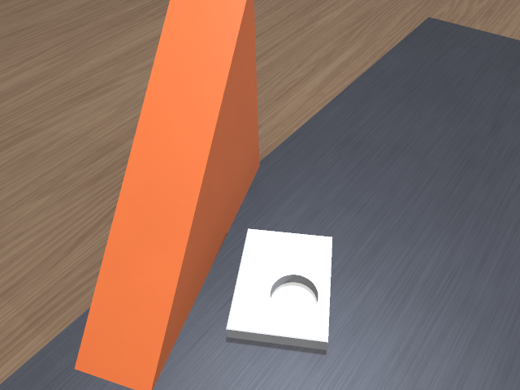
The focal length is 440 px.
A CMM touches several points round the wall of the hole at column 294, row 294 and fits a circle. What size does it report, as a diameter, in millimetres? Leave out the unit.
26

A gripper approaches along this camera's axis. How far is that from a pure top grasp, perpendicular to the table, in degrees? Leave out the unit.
44

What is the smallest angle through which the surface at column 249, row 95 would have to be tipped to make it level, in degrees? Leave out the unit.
90

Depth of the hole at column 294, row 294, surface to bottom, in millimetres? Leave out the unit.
8

